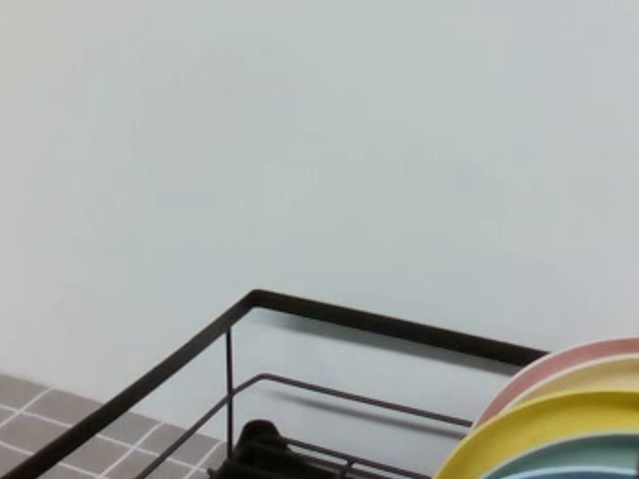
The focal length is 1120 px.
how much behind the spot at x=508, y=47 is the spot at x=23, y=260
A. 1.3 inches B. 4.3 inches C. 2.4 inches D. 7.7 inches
D
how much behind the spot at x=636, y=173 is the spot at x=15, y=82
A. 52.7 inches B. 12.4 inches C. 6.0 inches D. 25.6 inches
C
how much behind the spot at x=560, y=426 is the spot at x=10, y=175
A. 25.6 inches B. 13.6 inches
B
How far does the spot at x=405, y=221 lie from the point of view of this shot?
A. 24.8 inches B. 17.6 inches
A
